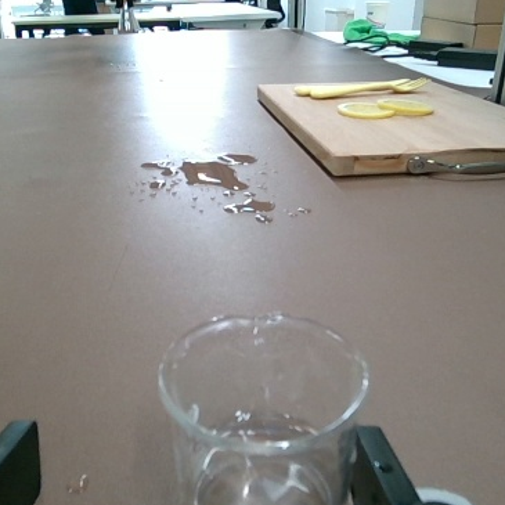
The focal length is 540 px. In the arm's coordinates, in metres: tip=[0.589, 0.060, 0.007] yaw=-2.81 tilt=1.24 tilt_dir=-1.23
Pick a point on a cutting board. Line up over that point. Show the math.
Cutting board: at (471, 130)
Where the gripper would land: (200, 435)
Gap right in the image ~ 0.226 m
Gap up in the image ~ 0.353 m
Image right, in the arm's axes = (cos(yaw), sin(yaw)) = (cos(-2.81), sin(-2.81)) = (-0.946, -0.326)
Image up, in the arm's axes = (-sin(yaw), cos(yaw)) = (0.326, -0.946)
Move = gap right * image right + gap up * image up = 0.226 * (-0.946, -0.326) + 0.353 * (0.326, -0.946) = (-0.099, -0.408) m
Target = tip + move = (0.589, 0.060) + (-0.099, -0.408) = (0.490, -0.348) m
Length of the move = sqrt((-0.099)**2 + (-0.408)**2) = 0.420 m
Lined up already (within 0.02 m)? 0.420 >= 0.02, so no
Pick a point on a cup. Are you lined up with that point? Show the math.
Cup: at (262, 393)
Where the gripper would land: (200, 435)
Gap right in the image ~ 0.021 m
Gap up in the image ~ 0.029 m
Image right, in the arm's axes = (cos(yaw), sin(yaw)) = (cos(-2.81), sin(-2.81)) = (-0.946, -0.326)
Image up, in the arm's axes = (-sin(yaw), cos(yaw)) = (0.326, -0.946)
Move = gap right * image right + gap up * image up = 0.021 * (-0.946, -0.326) + 0.029 * (0.326, -0.946) = (-0.010, -0.034) m
Target = tip + move = (0.589, 0.060) + (-0.010, -0.034) = (0.579, 0.026) m
Length of the move = sqrt((-0.010)**2 + (-0.034)**2) = 0.035 m
Lined up (within 0.02 m)? 0.035 >= 0.02, so no
